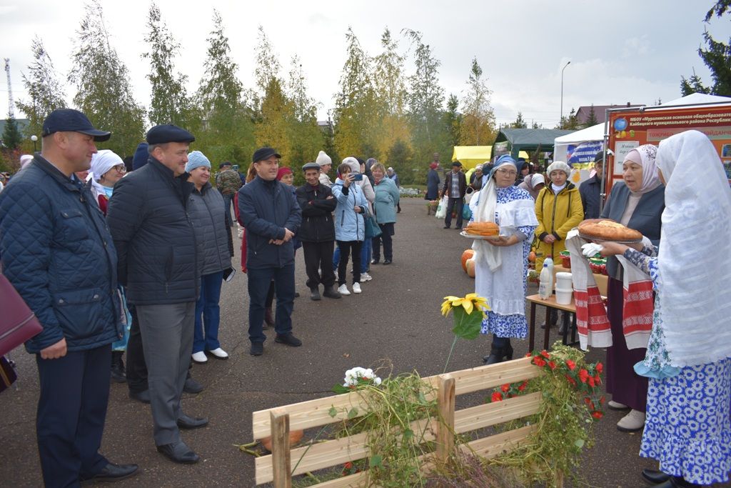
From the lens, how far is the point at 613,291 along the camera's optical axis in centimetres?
416

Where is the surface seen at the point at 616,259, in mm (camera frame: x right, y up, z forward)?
(1907, -114, 3904)

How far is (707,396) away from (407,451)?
1.87 metres

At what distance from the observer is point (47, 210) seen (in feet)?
9.07

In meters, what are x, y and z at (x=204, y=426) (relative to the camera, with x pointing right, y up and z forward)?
(-1.29, -1.46, 4.12)

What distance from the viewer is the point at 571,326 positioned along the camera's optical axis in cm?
614

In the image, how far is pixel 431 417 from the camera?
2.46 meters

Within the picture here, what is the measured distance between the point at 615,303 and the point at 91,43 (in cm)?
2588

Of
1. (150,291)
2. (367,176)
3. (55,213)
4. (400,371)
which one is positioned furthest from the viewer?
(367,176)

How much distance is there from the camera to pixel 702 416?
2939 millimetres

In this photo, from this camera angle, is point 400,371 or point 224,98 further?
point 224,98

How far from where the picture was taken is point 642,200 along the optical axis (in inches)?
156

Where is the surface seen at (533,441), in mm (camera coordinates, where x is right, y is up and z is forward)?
(919, -1077, 2809)

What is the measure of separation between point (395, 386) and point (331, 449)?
0.39 meters

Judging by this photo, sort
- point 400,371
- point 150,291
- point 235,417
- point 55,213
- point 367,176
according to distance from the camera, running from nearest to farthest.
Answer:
point 55,213 < point 150,291 < point 235,417 < point 400,371 < point 367,176

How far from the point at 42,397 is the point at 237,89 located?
28.2 m

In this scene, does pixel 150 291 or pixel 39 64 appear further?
pixel 39 64

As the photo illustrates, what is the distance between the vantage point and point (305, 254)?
25.7 ft

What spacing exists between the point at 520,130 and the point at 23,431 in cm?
2365

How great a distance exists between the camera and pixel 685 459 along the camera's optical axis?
298 centimetres

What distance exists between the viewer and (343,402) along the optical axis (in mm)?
2281

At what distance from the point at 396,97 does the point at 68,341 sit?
28895mm

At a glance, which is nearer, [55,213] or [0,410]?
[55,213]
